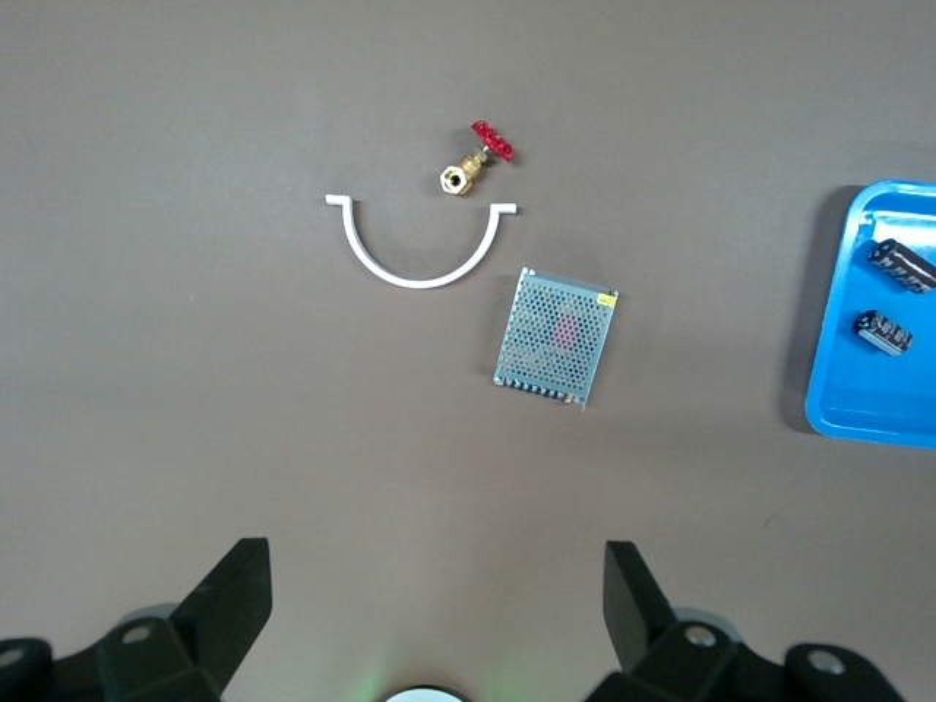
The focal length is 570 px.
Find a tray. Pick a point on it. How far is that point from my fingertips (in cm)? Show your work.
Where the fingertips would meet: pixel (437, 571), depth ≈ 16.4 cm
Tray: pixel (848, 397), depth ≈ 61.5 cm
Ahead = object depth − fingertip depth = 61.5 − 16.4 = 45.1 cm
Right of the fingertips ≈ 42.2 cm
Down from the fingertips ≈ -1.9 cm
Total distance = √(ahead² + right² + down²) = √(45.1² + 42.2² + (-1.9)²) = 61.8 cm
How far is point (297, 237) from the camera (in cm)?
61.9
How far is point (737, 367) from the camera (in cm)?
61.8
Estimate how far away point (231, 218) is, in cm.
61.9
